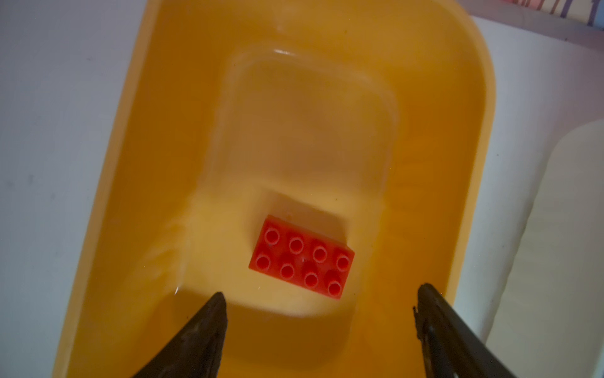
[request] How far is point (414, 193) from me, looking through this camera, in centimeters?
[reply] 13.7
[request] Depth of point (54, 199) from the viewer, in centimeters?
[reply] 14.8
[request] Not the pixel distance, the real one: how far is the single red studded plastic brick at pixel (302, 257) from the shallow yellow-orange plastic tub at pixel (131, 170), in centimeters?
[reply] 10.2
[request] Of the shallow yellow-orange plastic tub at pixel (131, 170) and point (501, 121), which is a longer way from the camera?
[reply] point (501, 121)
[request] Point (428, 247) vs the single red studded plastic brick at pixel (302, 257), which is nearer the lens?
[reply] point (428, 247)
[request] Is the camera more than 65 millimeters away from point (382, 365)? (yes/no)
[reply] yes
